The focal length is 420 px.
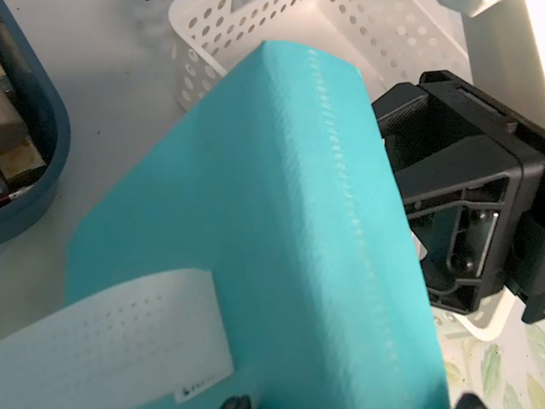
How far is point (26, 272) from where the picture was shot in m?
0.289

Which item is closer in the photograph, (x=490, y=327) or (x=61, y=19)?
(x=490, y=327)

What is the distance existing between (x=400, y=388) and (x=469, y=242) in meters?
0.079

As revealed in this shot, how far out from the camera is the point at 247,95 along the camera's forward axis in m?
0.106

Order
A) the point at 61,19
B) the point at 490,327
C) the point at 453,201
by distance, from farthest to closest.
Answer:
the point at 61,19, the point at 490,327, the point at 453,201

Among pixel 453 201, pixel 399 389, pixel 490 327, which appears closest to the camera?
pixel 399 389

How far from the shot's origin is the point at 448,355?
0.354 m

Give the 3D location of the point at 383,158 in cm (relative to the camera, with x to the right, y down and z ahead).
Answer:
(2.9, -1.1, 10.4)

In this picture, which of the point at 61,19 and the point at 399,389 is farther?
the point at 61,19

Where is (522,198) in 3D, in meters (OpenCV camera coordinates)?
(0.087, -0.001, 0.133)

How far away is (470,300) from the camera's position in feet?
0.489

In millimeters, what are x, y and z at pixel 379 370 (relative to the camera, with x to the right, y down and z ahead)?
(21, 29, 80)

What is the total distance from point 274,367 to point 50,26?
1.108ft

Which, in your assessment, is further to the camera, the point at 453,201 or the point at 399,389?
the point at 453,201

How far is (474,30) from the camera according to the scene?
14.3 centimetres

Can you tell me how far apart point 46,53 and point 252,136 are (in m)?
0.293

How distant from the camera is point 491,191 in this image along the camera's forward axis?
0.133m

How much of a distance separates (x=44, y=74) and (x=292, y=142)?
0.218 metres

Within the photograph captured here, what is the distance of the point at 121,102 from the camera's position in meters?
0.339

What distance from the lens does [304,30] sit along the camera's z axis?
415 mm

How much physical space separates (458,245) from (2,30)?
0.912 ft

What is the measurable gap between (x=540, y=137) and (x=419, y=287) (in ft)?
0.296

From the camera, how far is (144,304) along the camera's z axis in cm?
11.4
